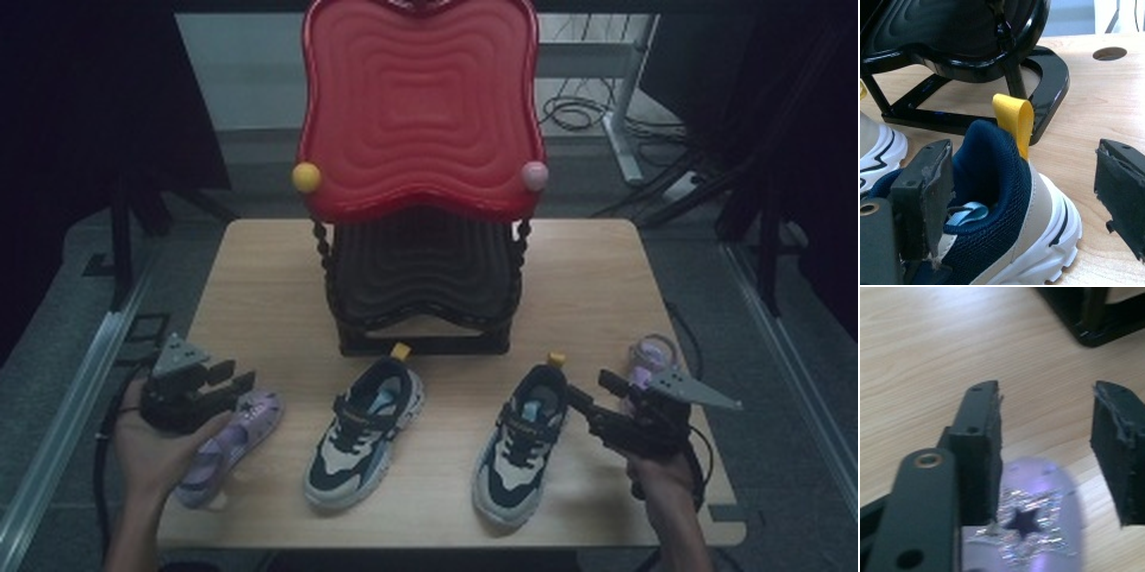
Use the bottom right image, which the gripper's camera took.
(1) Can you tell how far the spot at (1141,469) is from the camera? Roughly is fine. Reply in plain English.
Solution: 8cm or so.
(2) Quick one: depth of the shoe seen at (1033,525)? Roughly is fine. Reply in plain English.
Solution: Depth: 16cm.
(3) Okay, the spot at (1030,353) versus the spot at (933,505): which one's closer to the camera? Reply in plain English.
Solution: The spot at (933,505) sits closer.
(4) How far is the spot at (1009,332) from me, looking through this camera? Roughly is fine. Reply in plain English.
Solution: It's roughly 28cm from the lens.
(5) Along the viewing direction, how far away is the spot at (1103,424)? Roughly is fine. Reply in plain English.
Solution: It's 10cm away.
